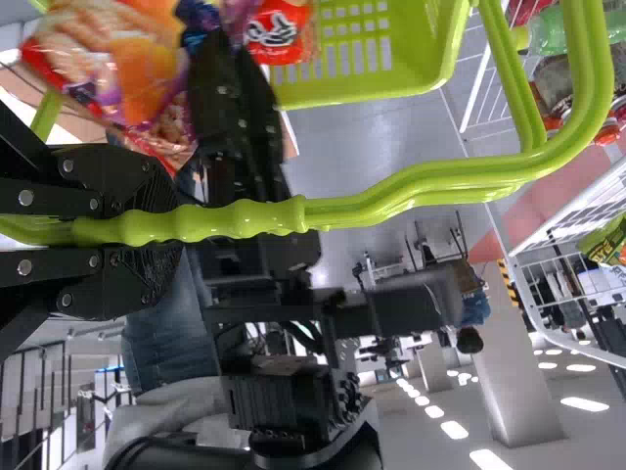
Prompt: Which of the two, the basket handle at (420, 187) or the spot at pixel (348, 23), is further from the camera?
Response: the spot at pixel (348, 23)

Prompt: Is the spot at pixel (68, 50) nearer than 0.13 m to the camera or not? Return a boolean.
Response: false

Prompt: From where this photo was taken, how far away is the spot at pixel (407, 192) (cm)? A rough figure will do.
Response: 16 cm

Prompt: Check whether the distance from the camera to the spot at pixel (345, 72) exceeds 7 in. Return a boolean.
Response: true

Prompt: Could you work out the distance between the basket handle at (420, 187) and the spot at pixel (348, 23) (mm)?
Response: 301 mm

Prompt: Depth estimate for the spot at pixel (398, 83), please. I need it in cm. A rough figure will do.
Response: 39 cm

